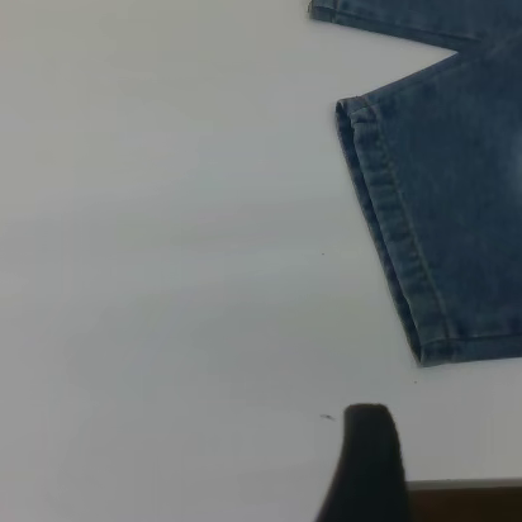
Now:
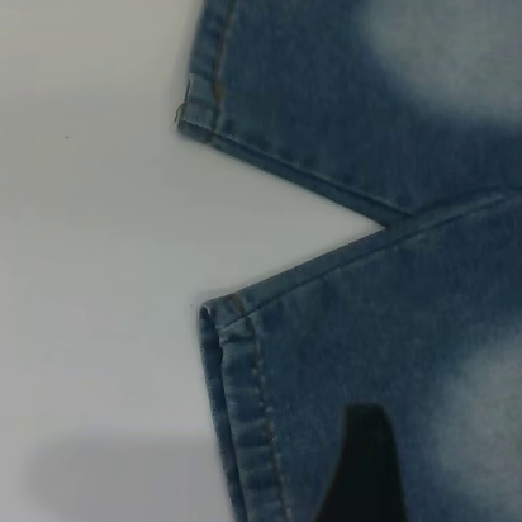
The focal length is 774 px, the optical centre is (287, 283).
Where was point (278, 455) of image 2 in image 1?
[399, 191]
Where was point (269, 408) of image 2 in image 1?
[390, 163]
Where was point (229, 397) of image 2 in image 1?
[361, 157]
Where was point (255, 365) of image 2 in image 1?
[378, 138]
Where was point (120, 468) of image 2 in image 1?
[298, 202]
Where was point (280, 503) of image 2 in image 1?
[403, 219]
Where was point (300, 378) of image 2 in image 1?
[407, 143]
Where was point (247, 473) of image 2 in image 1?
[378, 201]
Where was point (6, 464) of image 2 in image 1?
[229, 206]
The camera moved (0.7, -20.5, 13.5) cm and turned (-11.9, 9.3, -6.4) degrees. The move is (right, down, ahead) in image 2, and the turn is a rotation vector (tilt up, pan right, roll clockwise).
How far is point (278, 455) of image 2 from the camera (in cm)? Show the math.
Same point in image 1: (399, 191)
Lens distortion: small
Without the rotation = (399, 191) rotated by (11.9, -9.3, 6.4) degrees = (294, 30)
Parallax in y = 30 - 455 = -425 px
Pixels from centre = 30 - 283 = -253 px
Depth = (focal length × move down - pixels from centre × move ahead) / parallax = (774 × (-20.5) - (-253) × 13.5) / (-425) = (-15867 - (-3415.5)) / (-425) = -12451.5 / (-425) = 29.3 cm
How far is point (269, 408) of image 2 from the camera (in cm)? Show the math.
Same point in image 1: (390, 163)
Lens distortion: small
Without the rotation = (390, 163) rotated by (11.9, -9.3, 6.4) degrees = (288, -2)
Parallax in y = -2 - 408 = -410 px
Pixels from centre = -2 - 283 = -285 px
Depth = (focal length × move down - pixels from centre × move ahead) / parallax = (774 × (-20.5) - (-285) × 13.5) / (-410) = (-15867 - (-3847.5)) / (-410) = -12019.5 / (-410) = 29.3 cm
